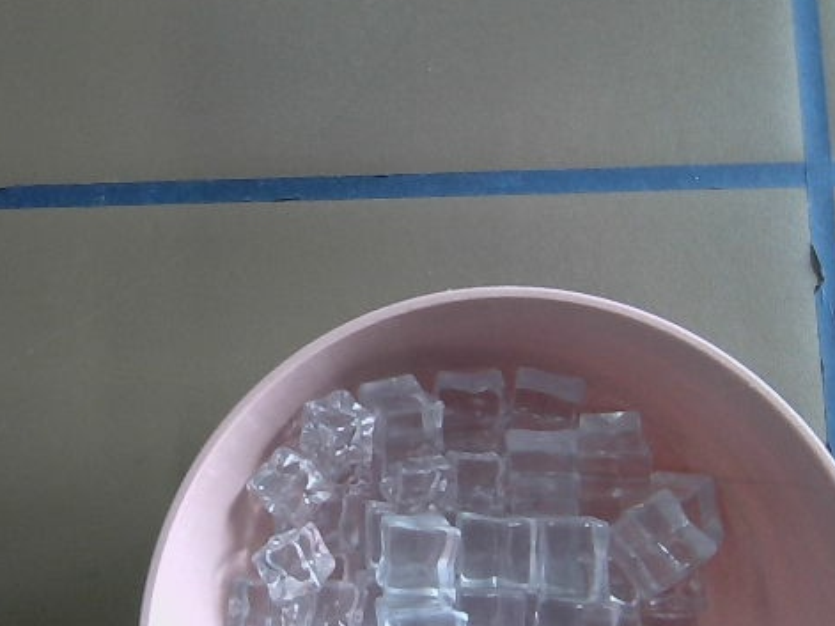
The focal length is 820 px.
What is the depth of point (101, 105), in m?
0.35
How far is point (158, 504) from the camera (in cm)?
32.8
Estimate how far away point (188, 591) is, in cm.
25.1
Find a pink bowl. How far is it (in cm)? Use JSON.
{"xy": [789, 575], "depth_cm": 24.7}
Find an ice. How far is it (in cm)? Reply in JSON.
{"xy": [293, 561], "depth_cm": 27.0}
